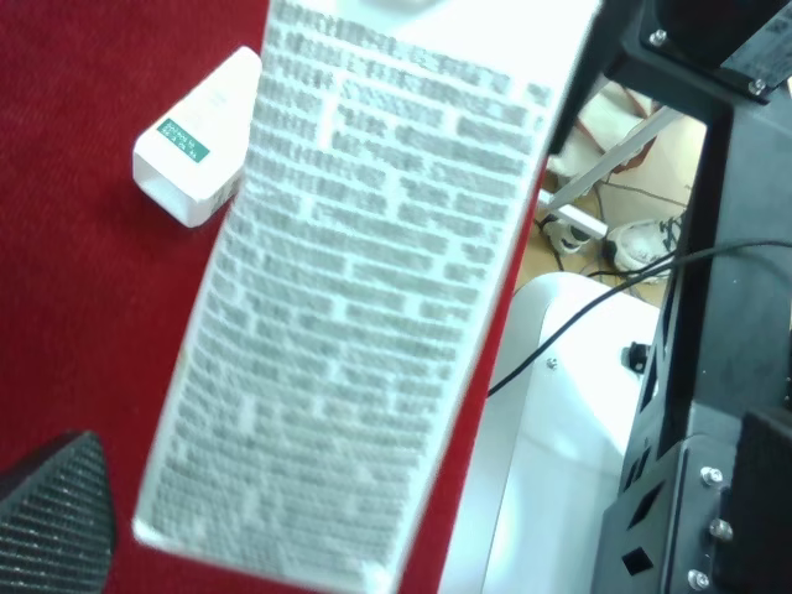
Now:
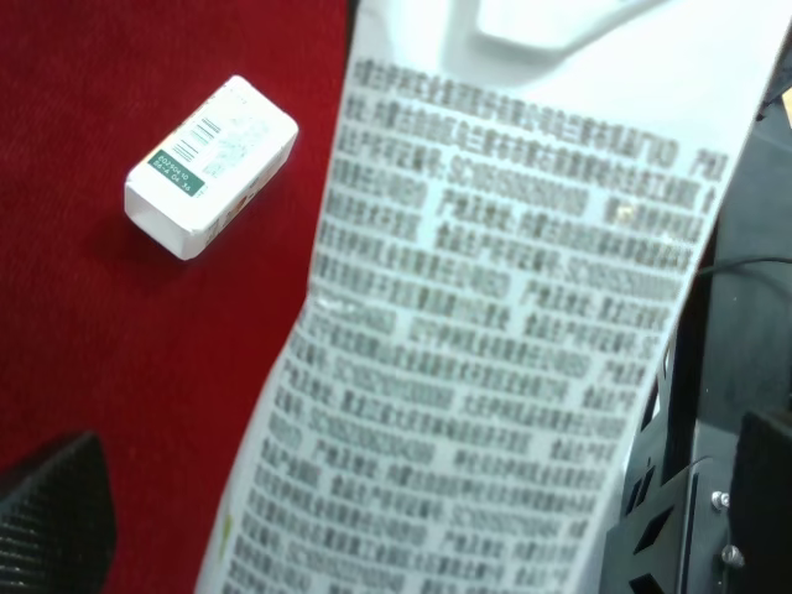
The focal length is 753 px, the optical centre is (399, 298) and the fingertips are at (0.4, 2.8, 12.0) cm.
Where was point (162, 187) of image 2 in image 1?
[169, 153]
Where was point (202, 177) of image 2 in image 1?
[207, 146]
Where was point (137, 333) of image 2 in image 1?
[144, 297]
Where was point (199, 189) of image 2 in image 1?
[205, 157]
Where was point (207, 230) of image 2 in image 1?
[212, 198]
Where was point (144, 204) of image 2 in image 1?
[151, 171]
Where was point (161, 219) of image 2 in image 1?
[167, 186]
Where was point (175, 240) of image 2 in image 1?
[180, 207]
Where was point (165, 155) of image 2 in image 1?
[172, 123]
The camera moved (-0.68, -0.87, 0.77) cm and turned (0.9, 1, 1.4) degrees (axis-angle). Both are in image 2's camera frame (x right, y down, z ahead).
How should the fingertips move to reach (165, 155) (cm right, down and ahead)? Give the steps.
Match in image 1: (172, 123)
Lens distortion: small
Without the rotation = (172, 123) rotated by (-0.9, -1, -1.4) degrees = (154, 140)
Disparity in y = 140 - 155 = -15 px
Pixels from centre = 140 - 298 = -158 px
Depth = (focal length * move down - pixels from centre * move ahead) / disparity = (753 * (-0.87) - (-158) * 0.77) / (-15) = (-655.11 - (-121.66)) / (-15) = -533.45 / (-15) = 35.6 cm
Right of the camera = (x - centre x) * depth / focal length = (165 - 399) * 35.6 / 753 = -11.1 cm
Down from the camera = (y - centre y) * depth / focal length = (155 - 298) * 35.6 / 753 = -6.8 cm
From the fingertips = (right, down, depth) - fingertips = (-11.1, -6.8, 35.6) - (0.4, 2.8, 12.0) = (-11.5, -9.6, 23.6) cm
Is that point where the fingertips would close? no
